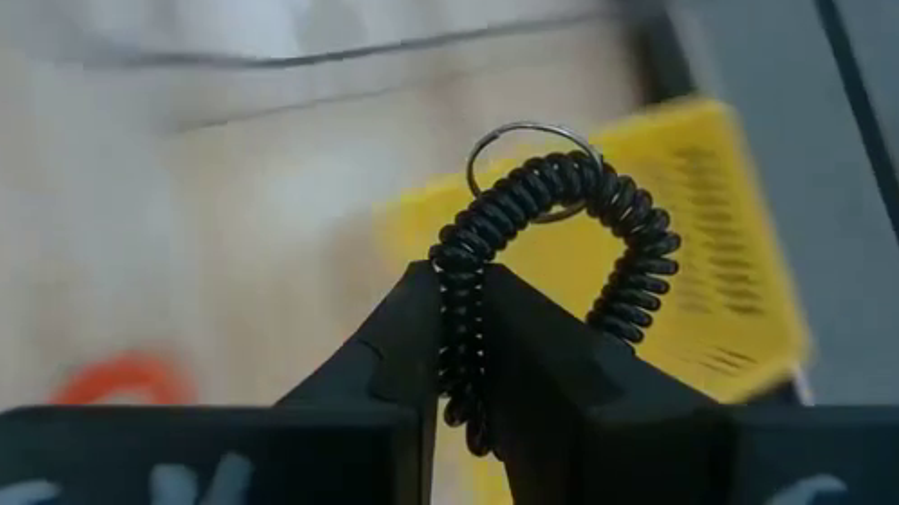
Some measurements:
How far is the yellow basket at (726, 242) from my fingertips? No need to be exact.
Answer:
19 cm
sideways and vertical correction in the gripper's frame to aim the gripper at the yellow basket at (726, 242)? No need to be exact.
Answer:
right 13 cm, down 5 cm
